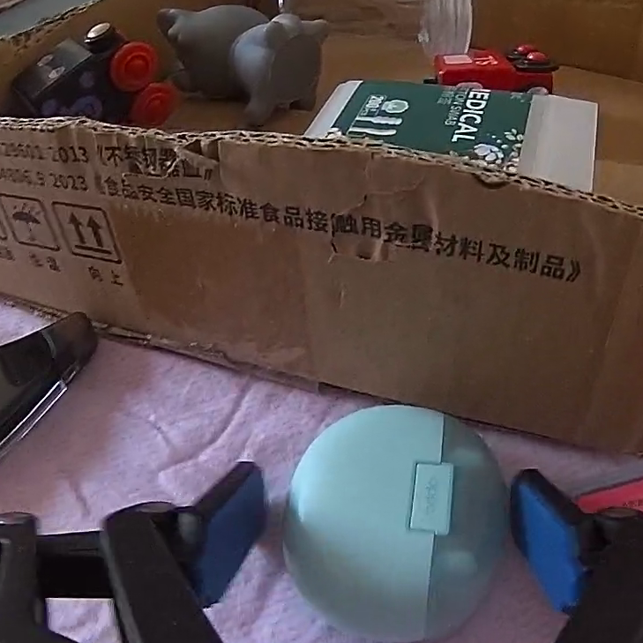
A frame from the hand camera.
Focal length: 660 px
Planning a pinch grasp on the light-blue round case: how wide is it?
1.7in.
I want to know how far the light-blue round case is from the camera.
4.7in.
